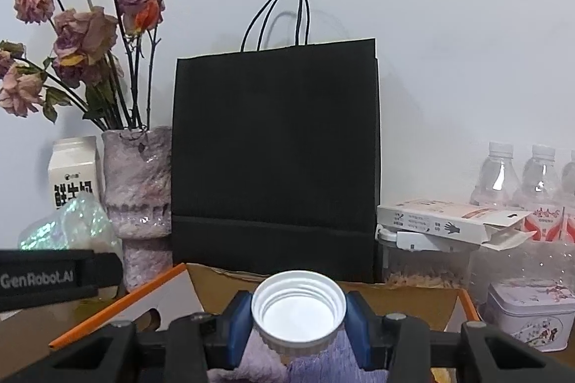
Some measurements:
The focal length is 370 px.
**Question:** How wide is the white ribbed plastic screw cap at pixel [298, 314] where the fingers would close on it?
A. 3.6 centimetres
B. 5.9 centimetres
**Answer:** A. 3.6 centimetres

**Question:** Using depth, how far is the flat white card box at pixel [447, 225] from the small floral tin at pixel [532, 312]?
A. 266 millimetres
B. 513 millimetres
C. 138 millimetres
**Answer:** C. 138 millimetres

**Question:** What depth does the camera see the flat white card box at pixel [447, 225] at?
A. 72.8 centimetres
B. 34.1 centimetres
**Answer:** B. 34.1 centimetres

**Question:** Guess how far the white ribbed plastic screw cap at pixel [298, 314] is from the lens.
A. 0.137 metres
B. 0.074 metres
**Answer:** A. 0.137 metres

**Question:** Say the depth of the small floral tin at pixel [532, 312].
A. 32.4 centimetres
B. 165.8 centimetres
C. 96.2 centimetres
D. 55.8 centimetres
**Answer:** A. 32.4 centimetres

